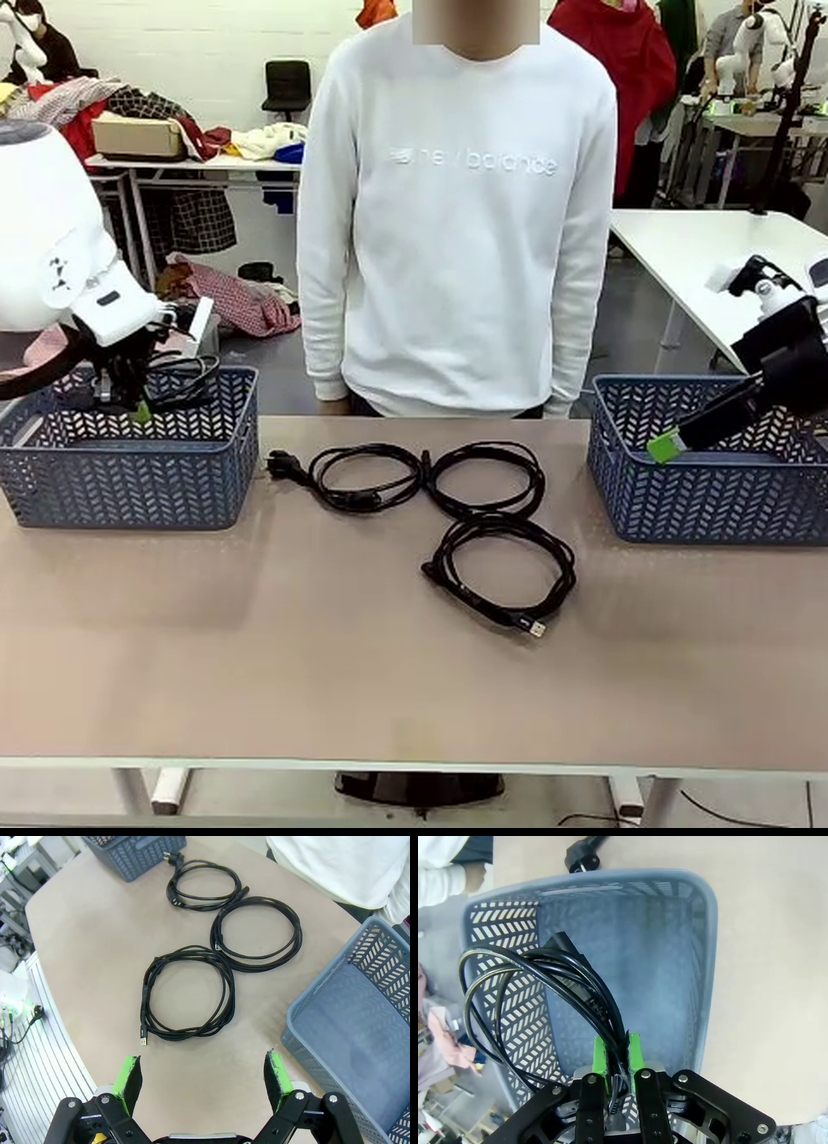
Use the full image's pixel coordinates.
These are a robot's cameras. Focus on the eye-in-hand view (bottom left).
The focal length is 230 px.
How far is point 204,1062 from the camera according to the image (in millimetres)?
358

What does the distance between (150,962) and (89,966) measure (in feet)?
0.490

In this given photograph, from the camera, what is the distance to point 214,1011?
0.381 metres

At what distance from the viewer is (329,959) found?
0.377 m

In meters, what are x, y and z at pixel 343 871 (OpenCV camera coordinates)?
(0.281, -0.248, 0.361)

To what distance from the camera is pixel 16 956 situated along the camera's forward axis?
5.590 feet

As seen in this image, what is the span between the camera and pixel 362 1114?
0.193 m

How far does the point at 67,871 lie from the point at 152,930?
19.85 inches

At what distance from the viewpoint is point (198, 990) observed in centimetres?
40.0

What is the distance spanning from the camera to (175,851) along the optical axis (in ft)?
1.753

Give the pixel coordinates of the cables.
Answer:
(228, 993)

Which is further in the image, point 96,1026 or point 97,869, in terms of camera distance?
point 97,869

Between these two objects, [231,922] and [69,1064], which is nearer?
[231,922]

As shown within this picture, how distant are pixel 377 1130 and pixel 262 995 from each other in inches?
10.73

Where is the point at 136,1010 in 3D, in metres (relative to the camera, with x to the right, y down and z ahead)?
(-0.123, 0.029, 0.407)

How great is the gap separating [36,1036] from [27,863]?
1323 millimetres

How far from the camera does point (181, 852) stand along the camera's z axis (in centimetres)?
53.6

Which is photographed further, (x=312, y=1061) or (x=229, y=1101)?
(x=229, y=1101)
